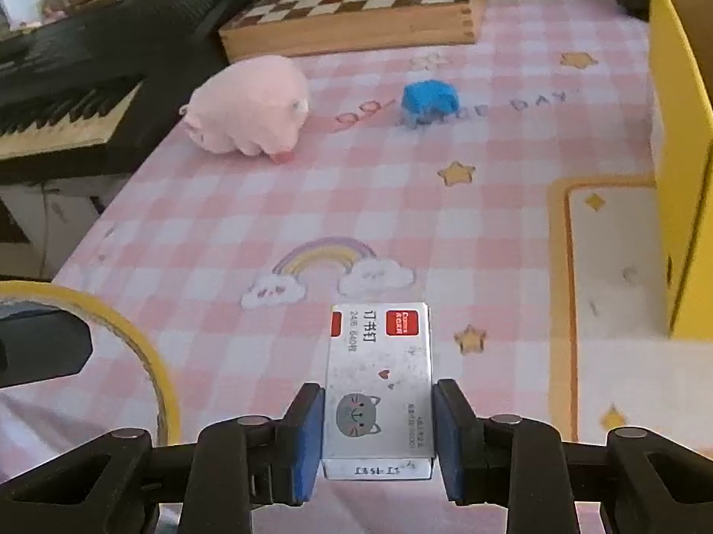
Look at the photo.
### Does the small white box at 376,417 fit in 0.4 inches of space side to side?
No.

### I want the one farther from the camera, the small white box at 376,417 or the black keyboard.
The black keyboard, it's more distant.

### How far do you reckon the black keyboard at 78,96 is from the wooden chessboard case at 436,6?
I get 18 inches.

